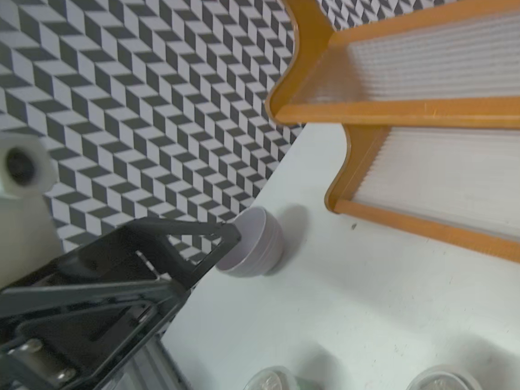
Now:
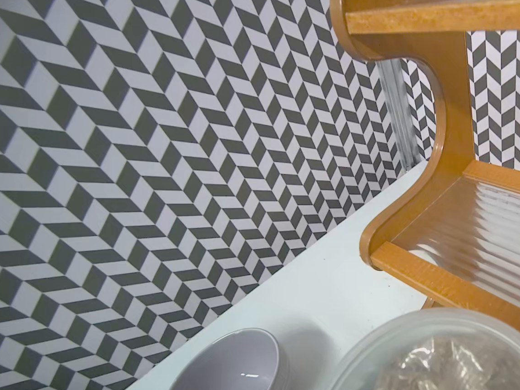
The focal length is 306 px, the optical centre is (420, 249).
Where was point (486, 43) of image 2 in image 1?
out of view
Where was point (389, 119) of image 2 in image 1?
hidden
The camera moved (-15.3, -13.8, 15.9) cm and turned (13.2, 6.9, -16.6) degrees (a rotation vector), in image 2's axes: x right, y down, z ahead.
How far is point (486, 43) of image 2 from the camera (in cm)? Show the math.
Same point in image 1: out of view, so can't triangulate
Depth ≈ 43.0 cm
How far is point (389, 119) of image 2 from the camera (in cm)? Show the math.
Same point in image 1: hidden, so can't triangulate
Depth ≈ 64.3 cm
